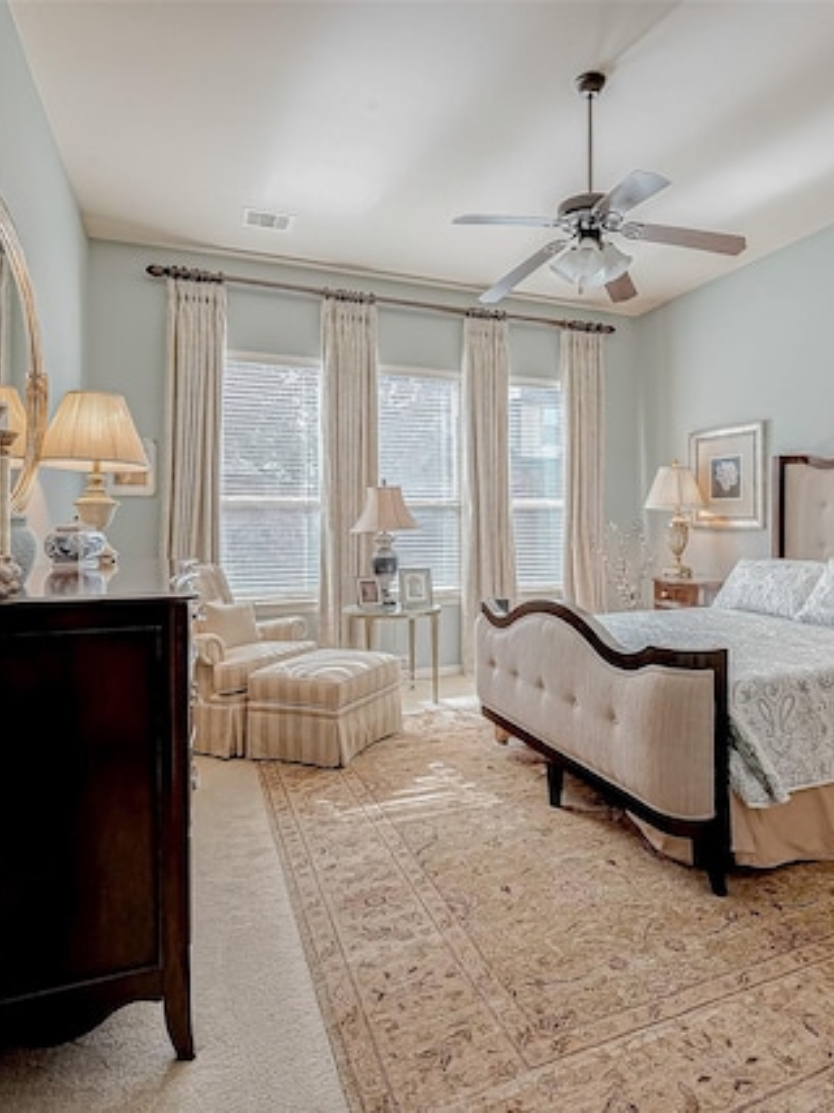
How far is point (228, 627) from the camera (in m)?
4.352
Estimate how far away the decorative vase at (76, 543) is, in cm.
213.9
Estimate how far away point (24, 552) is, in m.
2.064
